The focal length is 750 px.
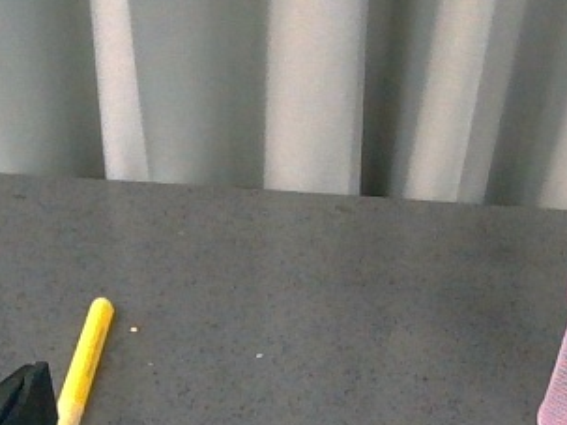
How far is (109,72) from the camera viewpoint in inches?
24.73

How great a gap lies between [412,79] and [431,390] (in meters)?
0.288

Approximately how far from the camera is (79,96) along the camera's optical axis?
68.6 cm

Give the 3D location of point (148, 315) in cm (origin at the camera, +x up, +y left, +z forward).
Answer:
(-7.1, 9.3, 51.2)

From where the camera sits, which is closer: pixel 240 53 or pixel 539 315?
pixel 539 315

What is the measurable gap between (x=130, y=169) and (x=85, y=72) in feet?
0.314

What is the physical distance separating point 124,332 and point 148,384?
56 mm

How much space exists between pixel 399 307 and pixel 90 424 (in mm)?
228

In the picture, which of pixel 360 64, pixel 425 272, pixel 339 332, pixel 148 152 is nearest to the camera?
pixel 339 332

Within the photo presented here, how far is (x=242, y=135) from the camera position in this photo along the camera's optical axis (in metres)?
0.692

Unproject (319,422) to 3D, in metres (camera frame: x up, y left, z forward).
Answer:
(-0.122, -0.021, 0.429)

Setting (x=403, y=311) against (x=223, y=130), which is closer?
(x=403, y=311)

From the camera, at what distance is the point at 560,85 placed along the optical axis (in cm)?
64.4

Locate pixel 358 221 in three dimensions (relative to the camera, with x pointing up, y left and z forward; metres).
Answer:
(-0.008, -0.064, 0.639)

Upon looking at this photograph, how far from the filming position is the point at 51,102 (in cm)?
67.3

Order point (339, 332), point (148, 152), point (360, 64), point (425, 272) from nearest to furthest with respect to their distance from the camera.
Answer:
point (339, 332) → point (425, 272) → point (360, 64) → point (148, 152)

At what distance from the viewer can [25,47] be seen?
2.079ft

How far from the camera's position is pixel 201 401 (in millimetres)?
441

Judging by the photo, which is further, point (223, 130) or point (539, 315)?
point (223, 130)

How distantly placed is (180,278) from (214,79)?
19.0 centimetres

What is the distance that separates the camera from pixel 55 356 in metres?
0.469

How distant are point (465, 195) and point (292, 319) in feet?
0.795

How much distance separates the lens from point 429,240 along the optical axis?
616mm
